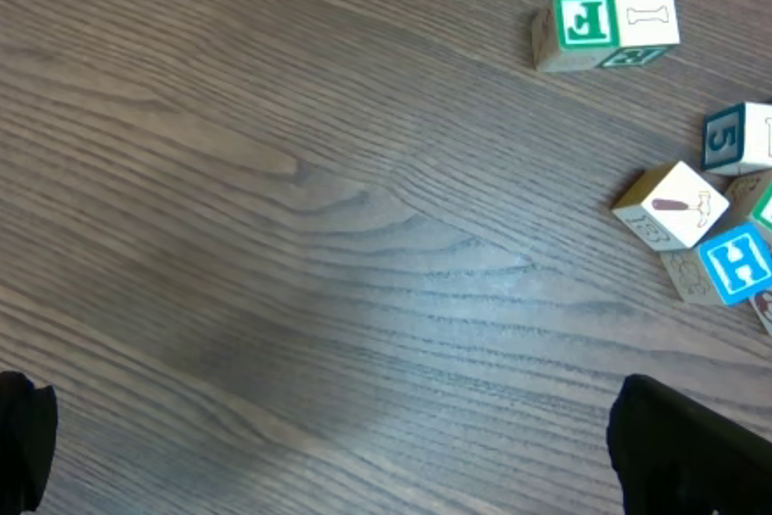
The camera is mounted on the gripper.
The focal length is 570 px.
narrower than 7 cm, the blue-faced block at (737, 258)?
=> yes
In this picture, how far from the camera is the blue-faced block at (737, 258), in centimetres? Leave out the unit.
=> 26.1
